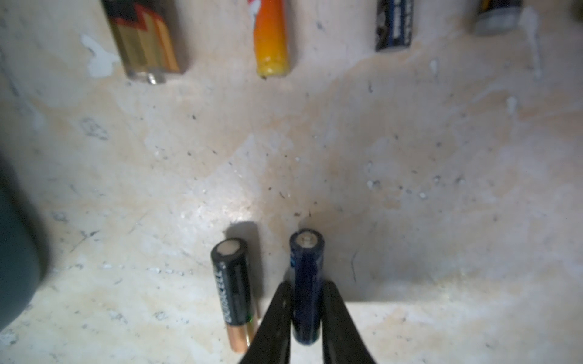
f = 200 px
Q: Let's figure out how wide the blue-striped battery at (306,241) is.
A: 1 cm
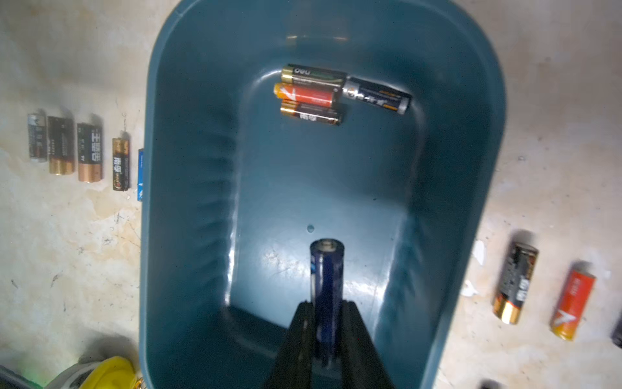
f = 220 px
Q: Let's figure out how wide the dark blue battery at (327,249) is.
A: 1 cm
